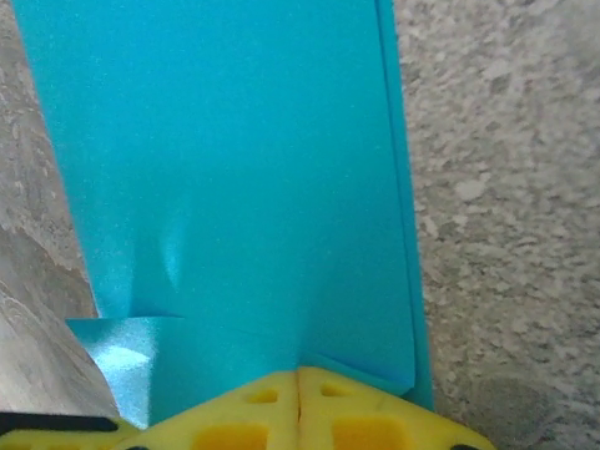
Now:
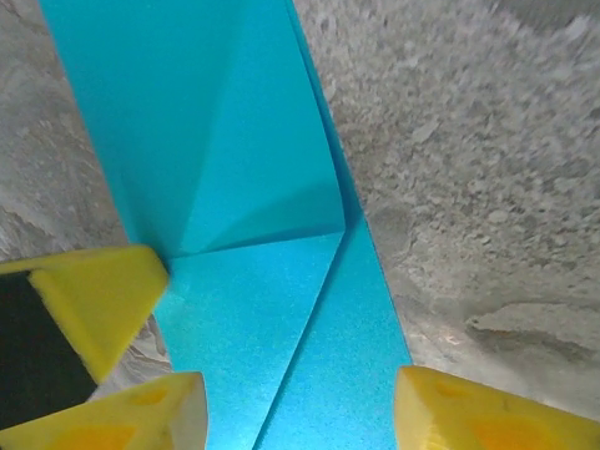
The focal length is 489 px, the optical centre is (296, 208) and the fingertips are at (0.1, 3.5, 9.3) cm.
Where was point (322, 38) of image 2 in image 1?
[487, 102]
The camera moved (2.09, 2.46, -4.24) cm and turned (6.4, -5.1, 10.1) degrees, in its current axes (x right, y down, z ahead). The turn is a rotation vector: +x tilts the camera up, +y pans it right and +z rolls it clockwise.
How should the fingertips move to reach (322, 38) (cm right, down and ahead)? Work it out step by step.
In image 1: (487, 102)
Lens distortion: small
Corrected for the turn = (487, 102) rotated by (-6.4, 5.1, -10.1) degrees = (517, 119)
Disparity in x = 517 - 322 = 195 px
Pixels from centre = 517 - 296 = 221 px
Depth = (focal length * move right - pixels from centre * move ahead) / disparity = (489 * 2.09 - 221 * (-4.24)) / 195 = (1022.01 - (-937.04)) / 195 = 1959.05 / 195 = 10.0 cm
Right of the camera = (x - centre x) * depth / focal length = (322 - 296) * 10.0 / 489 = 0.5 cm
Down from the camera = (y - centre y) * depth / focal length = (38 - 208) * 10.0 / 489 = -3.5 cm
From the fingertips = (right, down, depth) - fingertips = (0.5, -3.5, 10.0) - (0.1, 3.5, 9.3) = (0.4, -7.0, 0.7) cm
Would the fingertips close on that exact spot? no
